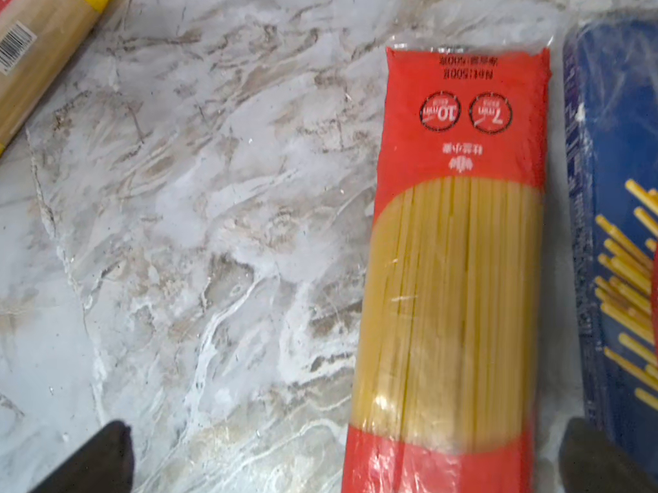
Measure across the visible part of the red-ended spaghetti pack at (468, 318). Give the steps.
True size ≈ 7.8 cm
Edges: (363, 312), (536, 323)
Apparent size = √((536 − 363)² + (323 − 312)²) = 173 px
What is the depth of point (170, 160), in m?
0.307
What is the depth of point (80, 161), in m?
0.337
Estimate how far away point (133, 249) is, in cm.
29.7
